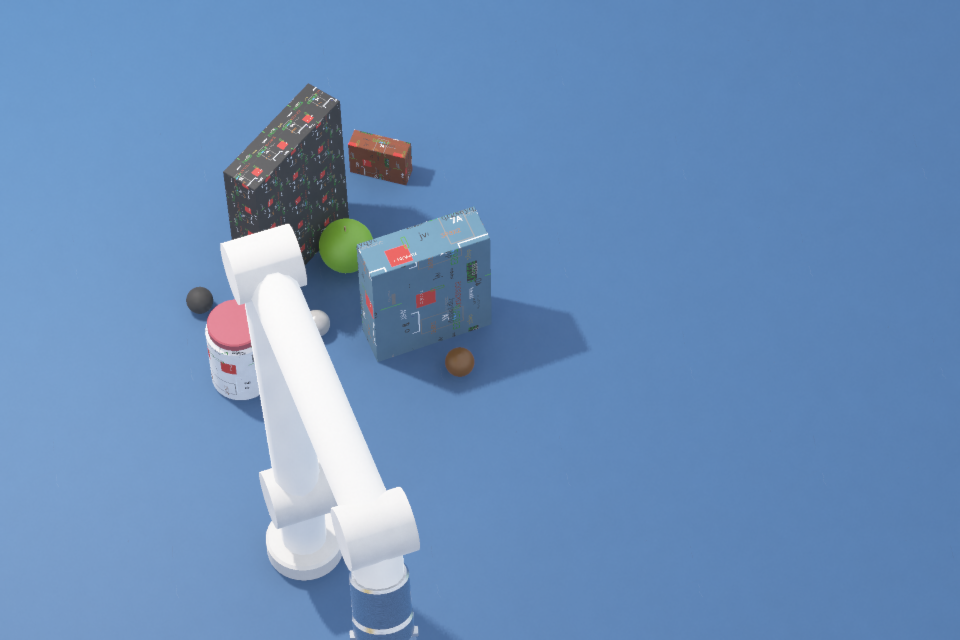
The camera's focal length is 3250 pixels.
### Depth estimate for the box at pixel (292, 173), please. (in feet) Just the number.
15.2

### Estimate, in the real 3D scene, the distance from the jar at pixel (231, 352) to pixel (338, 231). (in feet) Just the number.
0.9

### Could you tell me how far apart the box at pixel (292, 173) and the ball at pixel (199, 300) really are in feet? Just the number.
0.8

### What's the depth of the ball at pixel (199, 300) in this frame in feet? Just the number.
15.6

